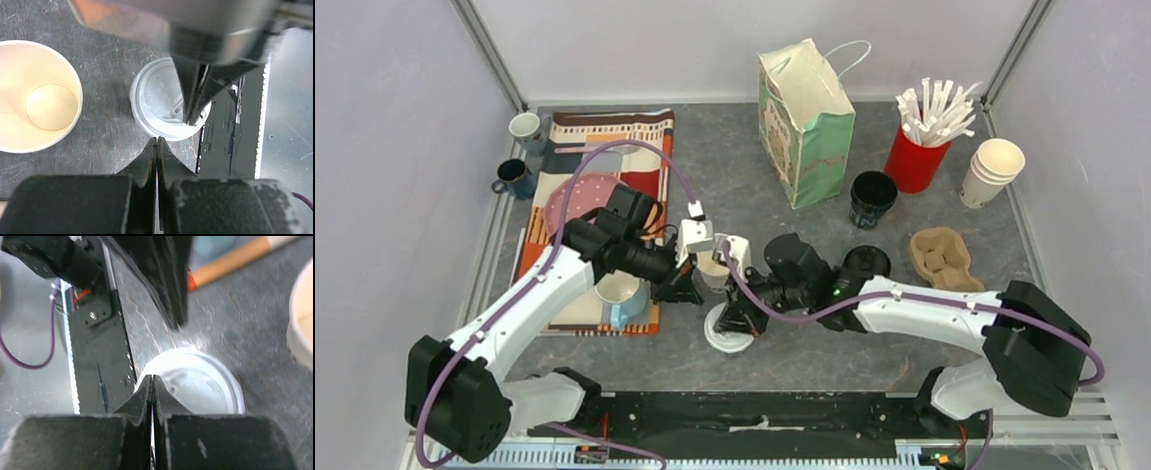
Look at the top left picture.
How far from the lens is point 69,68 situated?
159mm

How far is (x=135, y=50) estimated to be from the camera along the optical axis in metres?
0.290

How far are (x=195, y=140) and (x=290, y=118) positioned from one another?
0.212 m

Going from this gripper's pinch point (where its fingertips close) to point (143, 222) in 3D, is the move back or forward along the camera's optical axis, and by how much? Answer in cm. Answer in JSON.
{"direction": "back", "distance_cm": 9.2}

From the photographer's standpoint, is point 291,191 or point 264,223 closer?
point 264,223

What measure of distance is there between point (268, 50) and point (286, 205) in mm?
64

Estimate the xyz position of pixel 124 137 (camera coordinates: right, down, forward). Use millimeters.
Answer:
(-50, 29, 281)

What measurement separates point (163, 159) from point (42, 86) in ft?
0.720

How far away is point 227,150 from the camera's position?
0.331m

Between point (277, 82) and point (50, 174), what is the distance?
41.6cm

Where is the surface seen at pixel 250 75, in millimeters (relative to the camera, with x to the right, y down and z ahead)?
(167, -77, 349)

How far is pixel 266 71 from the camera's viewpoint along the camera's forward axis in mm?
361

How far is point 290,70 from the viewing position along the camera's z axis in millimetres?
381

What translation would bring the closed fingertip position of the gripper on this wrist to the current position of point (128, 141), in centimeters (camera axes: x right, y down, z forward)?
(-4.4, 1.7, 13.3)

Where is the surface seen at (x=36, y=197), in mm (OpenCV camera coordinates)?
(-20, 13, 31)

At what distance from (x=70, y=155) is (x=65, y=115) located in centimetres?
5.5

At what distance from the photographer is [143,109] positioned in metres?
0.185

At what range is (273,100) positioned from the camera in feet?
1.193

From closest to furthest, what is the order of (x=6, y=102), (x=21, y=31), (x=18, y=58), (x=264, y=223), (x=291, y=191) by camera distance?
(x=264, y=223) → (x=18, y=58) → (x=6, y=102) → (x=21, y=31) → (x=291, y=191)

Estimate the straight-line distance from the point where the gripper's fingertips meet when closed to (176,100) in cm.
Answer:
6.2

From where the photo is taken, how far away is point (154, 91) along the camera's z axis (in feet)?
0.626

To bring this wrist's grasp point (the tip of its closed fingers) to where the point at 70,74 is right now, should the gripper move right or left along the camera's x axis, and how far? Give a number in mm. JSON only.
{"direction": "left", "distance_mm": 77}

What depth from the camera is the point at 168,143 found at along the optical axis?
30.0 centimetres

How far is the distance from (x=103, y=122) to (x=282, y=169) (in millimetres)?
343

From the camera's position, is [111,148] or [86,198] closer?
[86,198]

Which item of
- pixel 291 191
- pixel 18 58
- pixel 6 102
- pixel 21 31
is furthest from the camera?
pixel 291 191

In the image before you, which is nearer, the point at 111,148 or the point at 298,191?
the point at 111,148
